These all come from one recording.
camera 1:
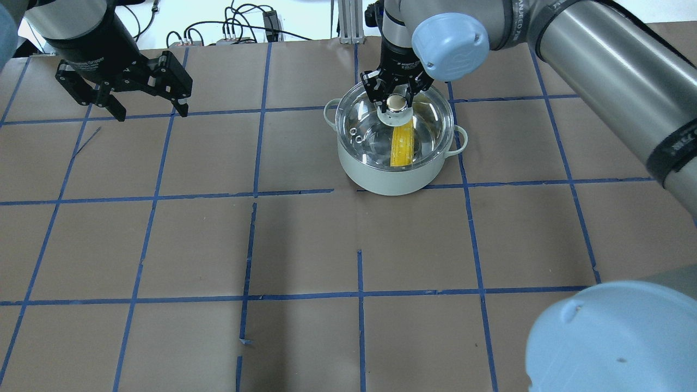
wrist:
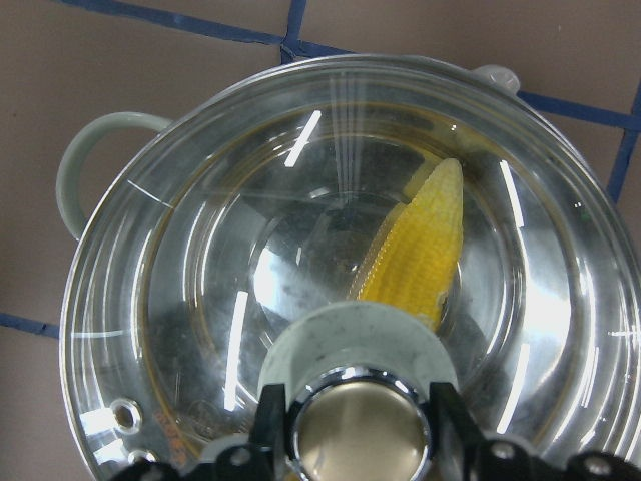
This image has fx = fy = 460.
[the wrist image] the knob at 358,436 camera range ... 13.1 cm.
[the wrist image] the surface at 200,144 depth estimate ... 19.4 cm.
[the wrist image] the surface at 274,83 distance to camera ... 18.3 cm.
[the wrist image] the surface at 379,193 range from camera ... 24.9 cm.
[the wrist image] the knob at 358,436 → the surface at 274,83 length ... 13.2 cm.
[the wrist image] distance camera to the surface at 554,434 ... 21.9 cm.
